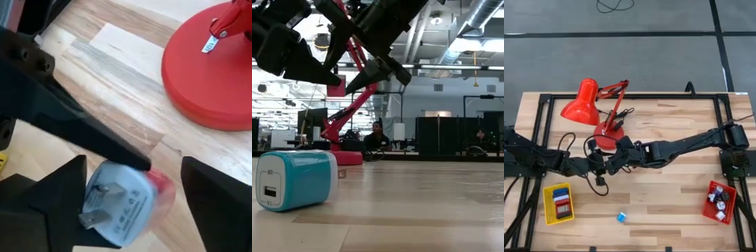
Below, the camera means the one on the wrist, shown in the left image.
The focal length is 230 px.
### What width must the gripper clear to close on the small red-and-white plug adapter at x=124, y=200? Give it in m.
0.034

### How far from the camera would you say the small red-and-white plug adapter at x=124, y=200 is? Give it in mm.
90

